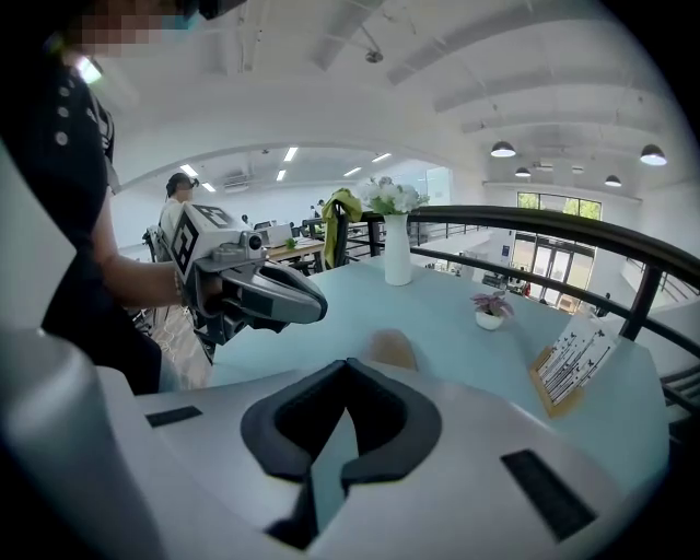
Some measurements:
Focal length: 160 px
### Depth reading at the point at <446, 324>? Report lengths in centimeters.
34.7 centimetres.

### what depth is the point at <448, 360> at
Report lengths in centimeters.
25.8 centimetres.

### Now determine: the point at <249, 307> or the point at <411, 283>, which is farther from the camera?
The point at <411, 283>.

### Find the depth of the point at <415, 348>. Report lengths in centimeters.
30.1 centimetres.

